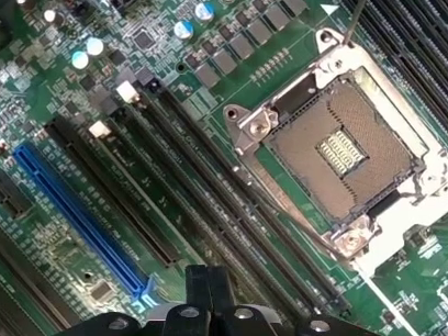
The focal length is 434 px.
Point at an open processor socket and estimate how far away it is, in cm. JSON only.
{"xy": [348, 143], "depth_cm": 20.6}
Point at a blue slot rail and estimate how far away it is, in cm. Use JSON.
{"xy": [84, 225], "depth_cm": 20.4}
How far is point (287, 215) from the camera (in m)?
0.209
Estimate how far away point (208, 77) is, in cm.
20.1
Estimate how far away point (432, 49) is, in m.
0.198
